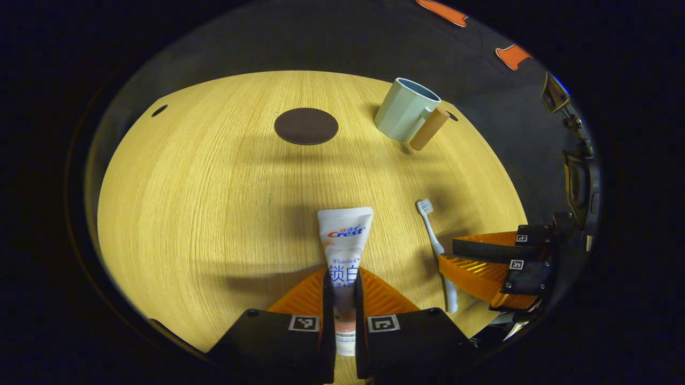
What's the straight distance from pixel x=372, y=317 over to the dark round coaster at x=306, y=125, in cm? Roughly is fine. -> 27
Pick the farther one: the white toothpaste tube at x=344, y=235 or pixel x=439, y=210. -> pixel x=439, y=210
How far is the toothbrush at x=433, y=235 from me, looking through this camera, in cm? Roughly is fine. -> 20
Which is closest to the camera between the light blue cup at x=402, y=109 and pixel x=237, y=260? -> pixel x=237, y=260
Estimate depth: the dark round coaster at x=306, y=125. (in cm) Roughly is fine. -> 24
